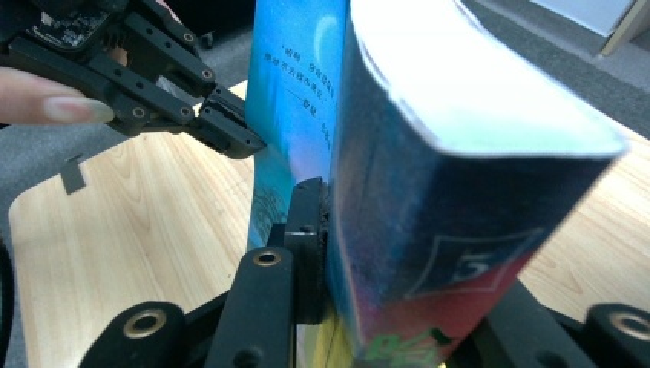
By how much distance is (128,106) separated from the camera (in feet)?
0.511

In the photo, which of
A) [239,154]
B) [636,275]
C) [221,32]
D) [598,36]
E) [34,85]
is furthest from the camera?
[221,32]

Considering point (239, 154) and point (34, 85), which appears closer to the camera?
point (34, 85)

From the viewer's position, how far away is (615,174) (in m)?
0.322

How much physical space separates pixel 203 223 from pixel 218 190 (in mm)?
39

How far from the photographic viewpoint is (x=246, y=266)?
70mm

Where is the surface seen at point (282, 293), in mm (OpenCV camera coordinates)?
(-8, 20, 62)

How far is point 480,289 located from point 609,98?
147.3 centimetres

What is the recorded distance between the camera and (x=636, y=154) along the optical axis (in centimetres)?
33.2

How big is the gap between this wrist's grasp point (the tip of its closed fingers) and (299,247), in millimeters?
37

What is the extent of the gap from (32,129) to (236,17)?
3.118 feet

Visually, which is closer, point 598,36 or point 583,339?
point 583,339

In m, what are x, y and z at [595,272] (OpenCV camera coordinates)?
(0.227, 0.074, 0.276)

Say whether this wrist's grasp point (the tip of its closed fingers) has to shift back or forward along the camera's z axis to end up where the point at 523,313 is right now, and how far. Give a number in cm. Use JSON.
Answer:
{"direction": "back", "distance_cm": 5.4}

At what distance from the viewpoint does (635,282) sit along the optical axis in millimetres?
269

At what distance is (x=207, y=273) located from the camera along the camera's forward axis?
12.12 inches

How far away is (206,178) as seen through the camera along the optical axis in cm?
36.7

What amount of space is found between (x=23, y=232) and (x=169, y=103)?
1.033 ft

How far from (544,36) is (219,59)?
1.345m

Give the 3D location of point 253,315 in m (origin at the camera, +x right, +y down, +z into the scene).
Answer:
(-0.012, 0.022, 0.057)

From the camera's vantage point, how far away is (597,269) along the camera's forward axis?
0.277m

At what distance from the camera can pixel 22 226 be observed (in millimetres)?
355

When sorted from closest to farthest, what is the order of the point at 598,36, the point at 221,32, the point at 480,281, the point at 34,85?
the point at 480,281 < the point at 34,85 < the point at 598,36 < the point at 221,32

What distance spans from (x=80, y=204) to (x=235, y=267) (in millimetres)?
201

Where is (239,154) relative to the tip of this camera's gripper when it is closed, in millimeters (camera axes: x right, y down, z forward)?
(-59, -24, 85)

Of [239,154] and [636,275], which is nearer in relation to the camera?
[239,154]

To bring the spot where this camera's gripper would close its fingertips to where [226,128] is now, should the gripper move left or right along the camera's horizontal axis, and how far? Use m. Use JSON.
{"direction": "left", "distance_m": 0.063}
